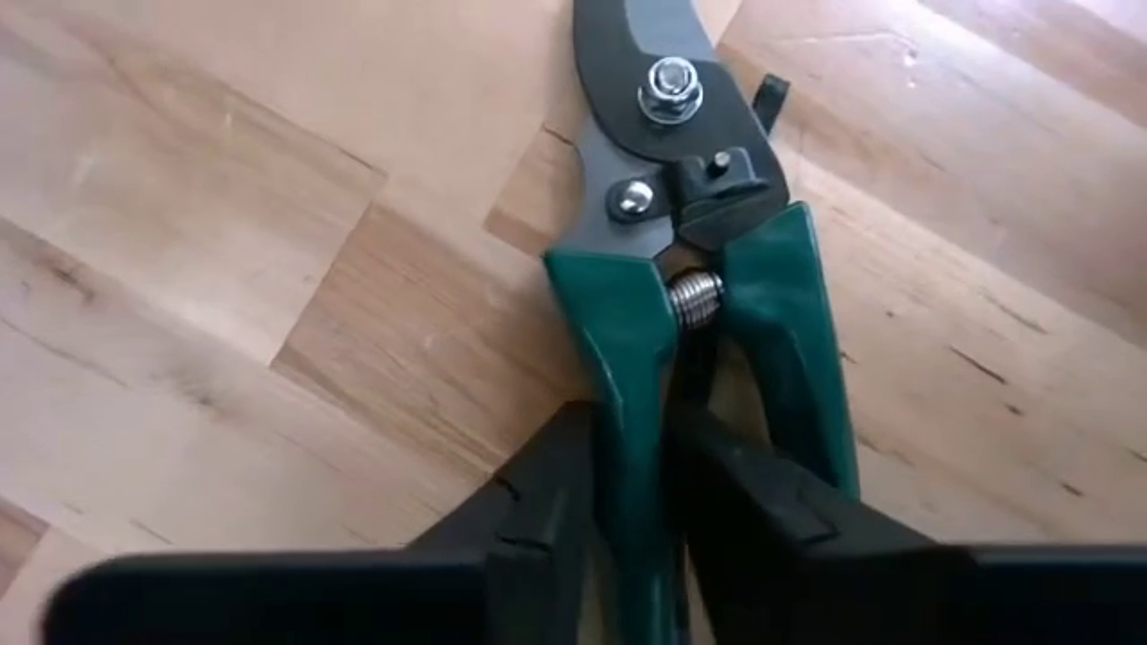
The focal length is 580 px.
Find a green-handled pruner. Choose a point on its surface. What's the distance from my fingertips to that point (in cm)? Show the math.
Where the fingertips would meet: pixel (641, 420), depth ≈ 10.9 cm
Green-handled pruner: pixel (683, 178), depth ≈ 10.5 cm
Ahead = object depth − fingertip depth = 10.5 − 10.9 = -0.4 cm
Right of the fingertips ≈ 0.7 cm
Down from the fingertips ≈ -4.4 cm
Straight-line distance = √(ahead² + right² + down²) = √((-0.4)² + 0.7² + (-4.4)²) = 4.5 cm
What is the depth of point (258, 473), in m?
0.110
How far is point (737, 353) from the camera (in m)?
0.111
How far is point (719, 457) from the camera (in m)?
0.079
